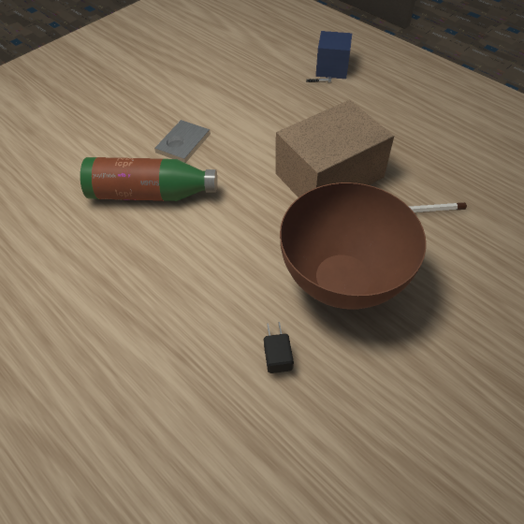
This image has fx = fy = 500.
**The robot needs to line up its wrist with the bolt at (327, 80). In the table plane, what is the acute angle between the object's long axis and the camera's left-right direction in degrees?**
1°

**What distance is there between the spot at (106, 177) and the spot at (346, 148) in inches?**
12.1in

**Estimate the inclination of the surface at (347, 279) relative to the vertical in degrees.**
90°

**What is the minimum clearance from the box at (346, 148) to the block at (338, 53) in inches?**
6.2in

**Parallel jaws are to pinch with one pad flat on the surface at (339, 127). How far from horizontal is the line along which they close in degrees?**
90°

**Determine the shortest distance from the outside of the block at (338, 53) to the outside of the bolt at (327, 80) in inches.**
0.3in

